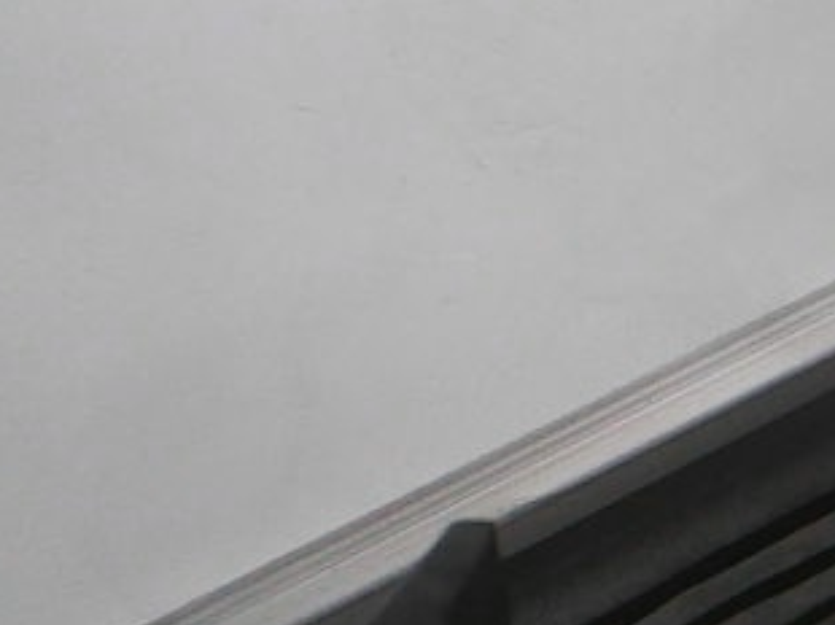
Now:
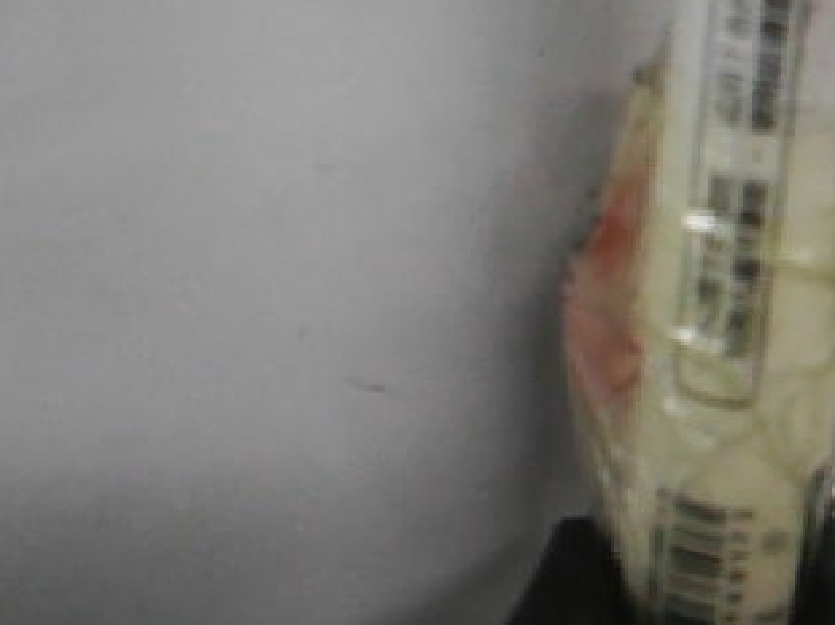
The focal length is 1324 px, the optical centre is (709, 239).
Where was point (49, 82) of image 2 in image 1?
[156, 25]
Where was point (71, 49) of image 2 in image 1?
[161, 13]
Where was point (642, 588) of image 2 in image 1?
on the gripper
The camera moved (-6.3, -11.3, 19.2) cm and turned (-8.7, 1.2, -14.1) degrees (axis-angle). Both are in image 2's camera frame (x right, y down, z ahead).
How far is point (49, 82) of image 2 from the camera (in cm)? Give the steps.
Same point in image 1: (156, 25)
Lens distortion: small
Without the rotation = (156, 25) rotated by (8.7, -1.2, 14.1) degrees = (196, -331)
Shift in y = -331 - 82 = -413 px
Pixels from centre = -331 - 239 = -570 px
Depth = (focal length * move down - pixels from centre * move ahead) / shift = (1324 * (-11.3) - (-570) * 19.2) / (-413) = (-14961.2 - (-10944)) / (-413) = -4017.2 / (-413) = 9.7 cm
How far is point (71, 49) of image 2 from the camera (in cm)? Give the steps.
Same point in image 1: (161, 13)
Lens distortion: small
Without the rotation = (161, 13) rotated by (8.7, -1.2, 14.1) degrees = (203, -342)
Shift in y = -342 - 49 = -391 px
Pixels from centre = -342 - 239 = -581 px
Depth = (focal length * move down - pixels from centre * move ahead) / shift = (1324 * (-11.3) - (-581) * 19.2) / (-391) = (-14961.2 - (-11155.2)) / (-391) = -3806 / (-391) = 9.7 cm
